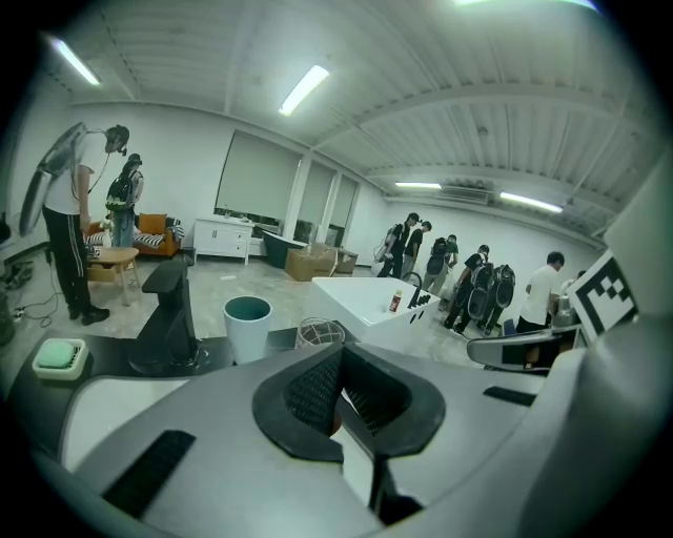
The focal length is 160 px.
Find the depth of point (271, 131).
I'd estimate 2.52m.
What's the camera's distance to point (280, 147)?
Maybe 2.80m.
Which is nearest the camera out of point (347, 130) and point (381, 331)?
Point (381, 331) is in front.
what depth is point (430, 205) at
About 3.97m.
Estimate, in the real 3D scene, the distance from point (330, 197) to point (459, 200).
Close to 3.19m.
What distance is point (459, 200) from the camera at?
The camera is 3.14m from point (459, 200).
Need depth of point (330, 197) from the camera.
3.88m, roughly.
